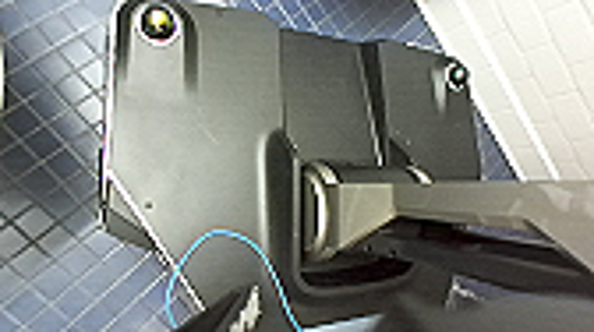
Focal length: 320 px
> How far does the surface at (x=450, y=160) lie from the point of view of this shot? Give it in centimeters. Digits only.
59.1
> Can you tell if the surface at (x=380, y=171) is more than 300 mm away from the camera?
Yes
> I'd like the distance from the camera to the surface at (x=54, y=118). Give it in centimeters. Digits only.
60.7
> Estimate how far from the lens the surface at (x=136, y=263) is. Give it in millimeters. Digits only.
648
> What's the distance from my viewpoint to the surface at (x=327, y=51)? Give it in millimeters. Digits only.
562
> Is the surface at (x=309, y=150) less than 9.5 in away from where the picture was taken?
No
